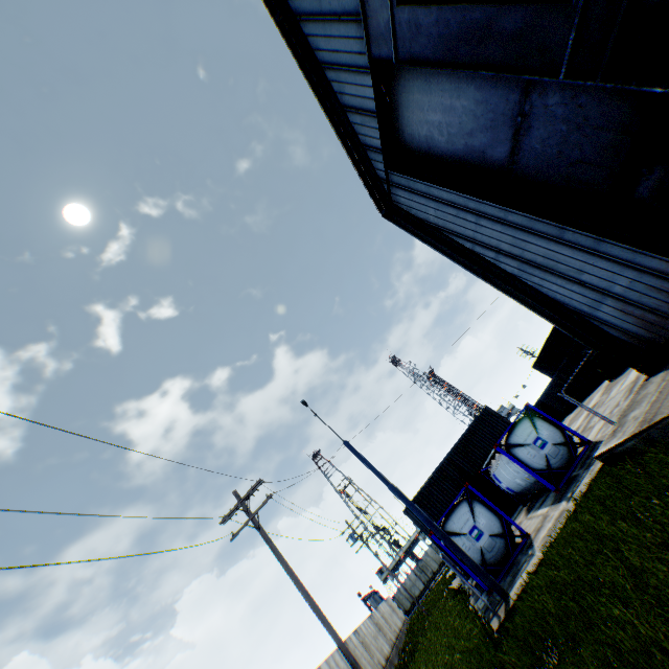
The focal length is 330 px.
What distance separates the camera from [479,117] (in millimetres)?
9469

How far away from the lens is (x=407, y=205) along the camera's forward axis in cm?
1356

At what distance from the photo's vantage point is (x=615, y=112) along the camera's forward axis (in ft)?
24.0

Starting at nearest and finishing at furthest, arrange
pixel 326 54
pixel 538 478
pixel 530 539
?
1. pixel 326 54
2. pixel 530 539
3. pixel 538 478

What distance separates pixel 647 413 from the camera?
27.7 ft

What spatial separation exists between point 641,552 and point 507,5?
10.2 meters

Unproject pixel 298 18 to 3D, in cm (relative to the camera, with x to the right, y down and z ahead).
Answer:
(-116, -1017, 1076)

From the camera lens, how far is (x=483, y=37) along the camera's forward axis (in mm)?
7461

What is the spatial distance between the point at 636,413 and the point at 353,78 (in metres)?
13.3

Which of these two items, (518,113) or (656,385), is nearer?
(518,113)

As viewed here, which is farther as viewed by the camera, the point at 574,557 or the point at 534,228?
the point at 534,228

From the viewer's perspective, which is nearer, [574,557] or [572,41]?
[572,41]

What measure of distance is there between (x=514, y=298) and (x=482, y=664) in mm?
10927

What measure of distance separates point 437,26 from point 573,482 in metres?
16.0

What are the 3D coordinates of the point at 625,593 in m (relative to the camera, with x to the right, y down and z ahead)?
(4.26, 3.79, 4.89)

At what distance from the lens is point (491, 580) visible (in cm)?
1144

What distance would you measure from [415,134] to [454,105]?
1.84 meters

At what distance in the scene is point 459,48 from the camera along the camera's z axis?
7965mm

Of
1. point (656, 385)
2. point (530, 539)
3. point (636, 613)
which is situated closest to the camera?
point (636, 613)

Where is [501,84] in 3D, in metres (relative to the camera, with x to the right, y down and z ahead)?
(4.23, -6.34, 8.48)

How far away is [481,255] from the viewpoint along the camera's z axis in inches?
498

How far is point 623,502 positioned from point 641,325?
18.4 ft

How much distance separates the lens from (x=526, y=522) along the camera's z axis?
16797 mm
